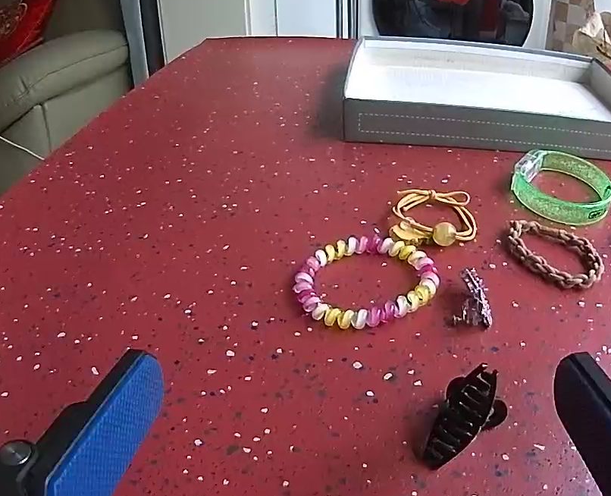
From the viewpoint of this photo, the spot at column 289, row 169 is 13.2 in away.
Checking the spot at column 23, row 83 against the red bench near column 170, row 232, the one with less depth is the red bench near column 170, row 232.
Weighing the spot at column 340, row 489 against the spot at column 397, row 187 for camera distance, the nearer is the spot at column 340, row 489.
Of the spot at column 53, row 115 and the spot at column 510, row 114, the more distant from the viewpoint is the spot at column 53, row 115.
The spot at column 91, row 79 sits 42.6 in from the camera.
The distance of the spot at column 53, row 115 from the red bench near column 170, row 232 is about 36.6 in.
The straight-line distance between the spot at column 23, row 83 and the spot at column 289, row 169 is 34.8 in.
